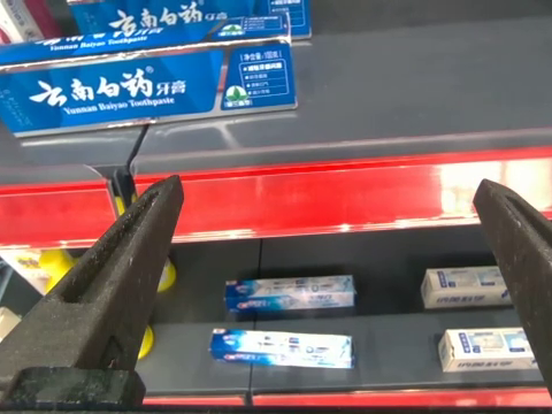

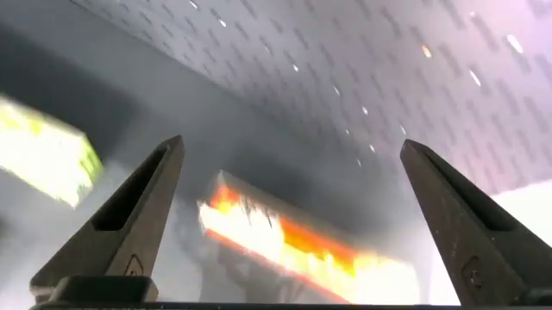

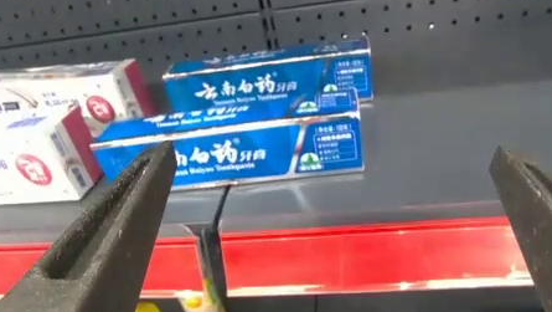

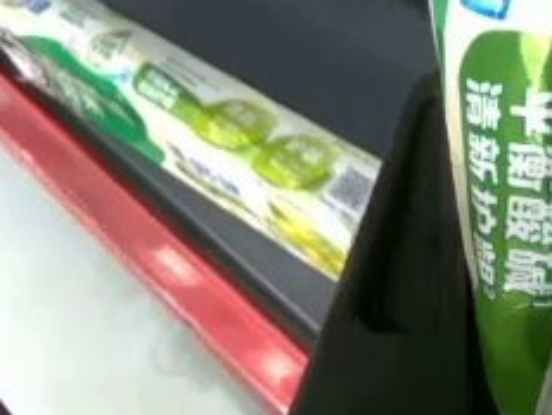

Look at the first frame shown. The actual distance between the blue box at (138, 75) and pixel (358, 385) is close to 48.3 centimetres.
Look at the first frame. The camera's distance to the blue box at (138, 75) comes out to 22.0 centimetres.
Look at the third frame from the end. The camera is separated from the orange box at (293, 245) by 22.5 centimetres.
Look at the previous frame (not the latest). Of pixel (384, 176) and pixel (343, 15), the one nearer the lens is pixel (384, 176).
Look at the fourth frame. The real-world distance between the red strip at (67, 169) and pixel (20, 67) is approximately 5.8 centimetres.
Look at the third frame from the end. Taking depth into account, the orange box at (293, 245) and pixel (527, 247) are 16.9 centimetres apart.
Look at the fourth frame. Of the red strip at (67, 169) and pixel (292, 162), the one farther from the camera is the red strip at (67, 169).
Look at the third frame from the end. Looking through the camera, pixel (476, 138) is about 25.0 centimetres away.
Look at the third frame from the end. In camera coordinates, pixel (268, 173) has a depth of 29.6 centimetres.
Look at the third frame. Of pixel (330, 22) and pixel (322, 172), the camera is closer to pixel (322, 172).
